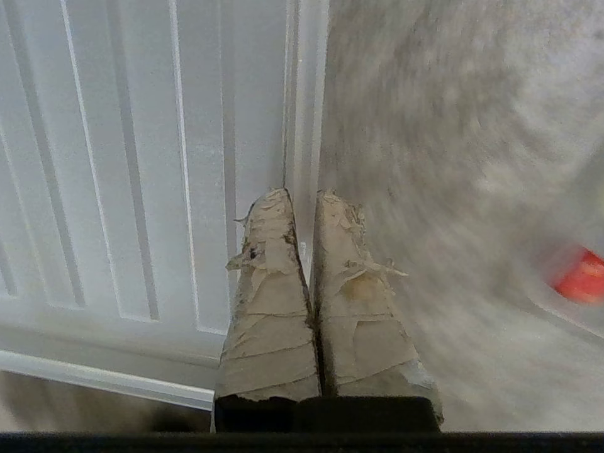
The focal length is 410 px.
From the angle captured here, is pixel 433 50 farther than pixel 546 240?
No

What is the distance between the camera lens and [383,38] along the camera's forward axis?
0.362 meters

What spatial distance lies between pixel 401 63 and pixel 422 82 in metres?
0.026

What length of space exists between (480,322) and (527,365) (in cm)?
8.2

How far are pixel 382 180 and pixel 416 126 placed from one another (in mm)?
58

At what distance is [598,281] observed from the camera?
0.443m

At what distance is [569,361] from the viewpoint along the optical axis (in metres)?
0.479

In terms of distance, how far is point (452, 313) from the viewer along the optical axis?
45.8cm

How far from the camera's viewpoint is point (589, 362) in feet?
1.570

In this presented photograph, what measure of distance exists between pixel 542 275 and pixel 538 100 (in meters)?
0.179

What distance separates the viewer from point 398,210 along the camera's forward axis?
417mm

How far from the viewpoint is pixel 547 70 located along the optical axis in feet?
1.227

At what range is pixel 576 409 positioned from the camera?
0.504 metres

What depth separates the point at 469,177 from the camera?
405mm

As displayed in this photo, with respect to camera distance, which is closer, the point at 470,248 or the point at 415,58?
the point at 415,58

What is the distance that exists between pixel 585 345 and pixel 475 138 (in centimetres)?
27.2

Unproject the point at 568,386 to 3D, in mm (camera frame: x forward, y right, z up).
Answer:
(491, 305, -184)

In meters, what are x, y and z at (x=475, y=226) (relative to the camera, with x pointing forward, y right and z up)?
(0.423, 0.173, 0.000)

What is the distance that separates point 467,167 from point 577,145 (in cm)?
9.9

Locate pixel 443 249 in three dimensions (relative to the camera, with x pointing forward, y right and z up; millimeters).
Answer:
(432, 144, -24)

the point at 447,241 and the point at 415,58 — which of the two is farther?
the point at 447,241
